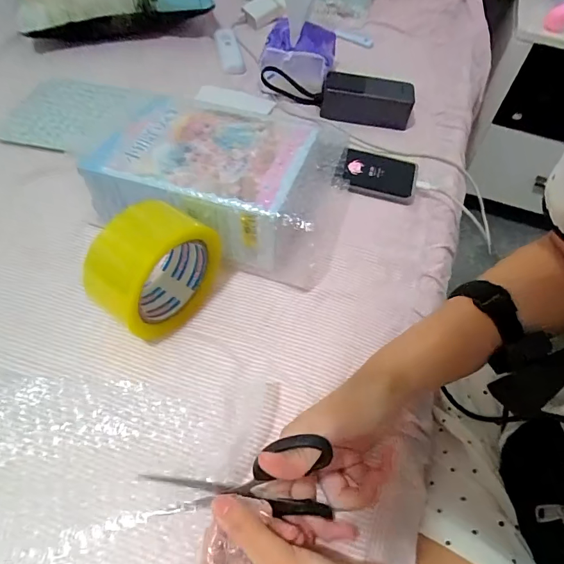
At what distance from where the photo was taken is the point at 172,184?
36.5 centimetres

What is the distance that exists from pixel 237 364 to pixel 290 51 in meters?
0.459

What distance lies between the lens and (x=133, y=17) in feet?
2.107

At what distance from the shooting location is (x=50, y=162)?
50.0 cm

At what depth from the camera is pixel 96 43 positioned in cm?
66.9

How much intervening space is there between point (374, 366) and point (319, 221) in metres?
0.204

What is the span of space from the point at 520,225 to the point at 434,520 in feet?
3.106

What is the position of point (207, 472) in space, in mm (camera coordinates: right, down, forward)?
(-55, 140, 290)

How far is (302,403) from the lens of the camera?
32.8 cm

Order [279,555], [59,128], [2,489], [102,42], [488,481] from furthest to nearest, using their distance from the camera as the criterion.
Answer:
[102,42] → [59,128] → [488,481] → [2,489] → [279,555]

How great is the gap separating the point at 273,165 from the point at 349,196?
0.132 m

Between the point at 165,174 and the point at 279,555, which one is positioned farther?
the point at 165,174

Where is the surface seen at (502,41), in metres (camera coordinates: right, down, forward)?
(0.506, -0.553, 0.910)

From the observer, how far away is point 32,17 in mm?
612

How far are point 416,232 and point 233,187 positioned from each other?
23.9 centimetres

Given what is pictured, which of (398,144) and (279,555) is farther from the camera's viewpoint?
(398,144)

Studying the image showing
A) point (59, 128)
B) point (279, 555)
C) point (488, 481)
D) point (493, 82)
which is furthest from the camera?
point (493, 82)

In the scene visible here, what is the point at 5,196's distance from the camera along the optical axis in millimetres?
458

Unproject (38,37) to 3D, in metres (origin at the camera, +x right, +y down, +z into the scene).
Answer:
(-0.381, -0.382, 0.619)

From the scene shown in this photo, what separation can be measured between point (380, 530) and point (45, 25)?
80.5cm

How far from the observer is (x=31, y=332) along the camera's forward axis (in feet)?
1.158

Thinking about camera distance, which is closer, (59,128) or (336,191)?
(336,191)

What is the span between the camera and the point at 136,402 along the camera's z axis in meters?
0.318
